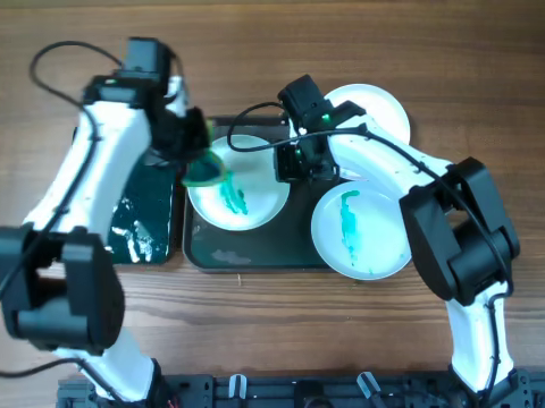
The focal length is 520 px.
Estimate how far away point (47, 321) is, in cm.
46.5
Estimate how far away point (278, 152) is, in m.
0.85
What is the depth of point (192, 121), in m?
0.76
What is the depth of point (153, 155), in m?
0.76
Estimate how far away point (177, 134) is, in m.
0.72
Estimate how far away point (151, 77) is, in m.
0.64
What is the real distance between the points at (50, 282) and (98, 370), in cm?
13.0
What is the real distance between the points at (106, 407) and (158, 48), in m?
0.48
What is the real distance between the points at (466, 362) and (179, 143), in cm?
48.1
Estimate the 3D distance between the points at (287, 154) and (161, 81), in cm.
25.5
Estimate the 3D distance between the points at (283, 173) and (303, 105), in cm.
13.5
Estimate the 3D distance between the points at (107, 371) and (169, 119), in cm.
32.5
